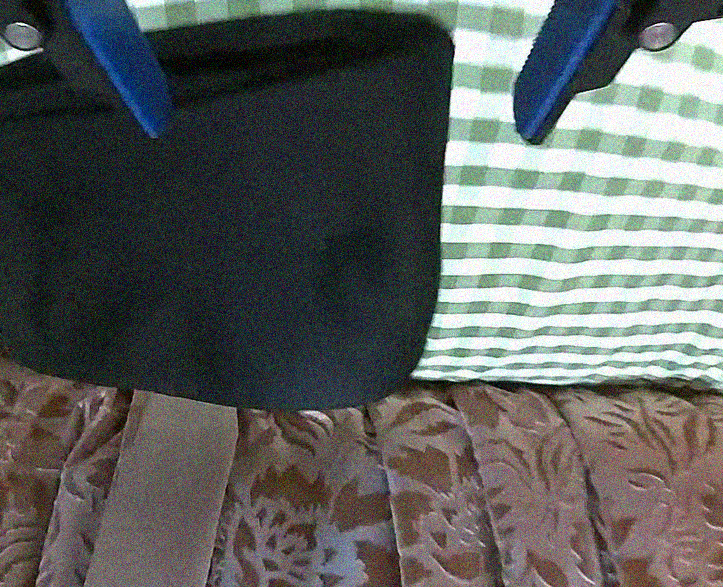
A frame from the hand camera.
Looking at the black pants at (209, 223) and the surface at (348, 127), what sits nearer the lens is the surface at (348, 127).
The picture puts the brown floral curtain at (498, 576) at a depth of 31.3 cm.
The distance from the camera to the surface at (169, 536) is 31.8 cm.
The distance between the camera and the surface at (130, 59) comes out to 8.3 cm.
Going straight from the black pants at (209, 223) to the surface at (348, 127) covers 7.5 cm.
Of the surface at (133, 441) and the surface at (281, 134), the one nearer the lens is the surface at (281, 134).
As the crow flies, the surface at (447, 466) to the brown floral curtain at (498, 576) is 10.2 cm.
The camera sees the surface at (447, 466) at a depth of 37.9 cm.
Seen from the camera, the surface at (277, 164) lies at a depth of 17.4 cm.
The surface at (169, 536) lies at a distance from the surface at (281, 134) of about 30.6 cm.
